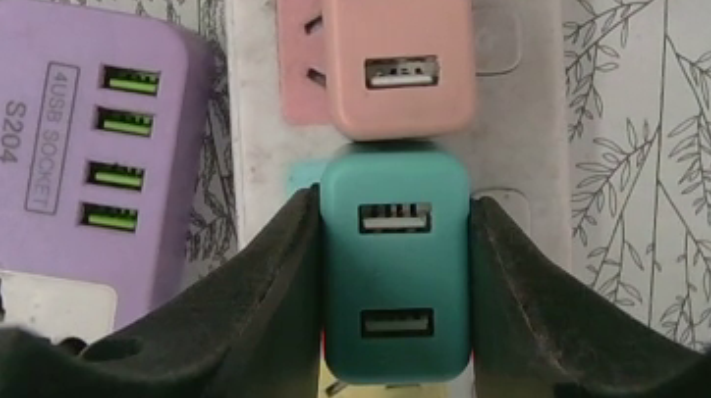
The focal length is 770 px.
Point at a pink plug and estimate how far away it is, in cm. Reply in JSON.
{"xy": [395, 18], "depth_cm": 13.1}
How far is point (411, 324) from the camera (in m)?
0.131
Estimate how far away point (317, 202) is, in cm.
13.6
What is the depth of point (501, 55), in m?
0.179
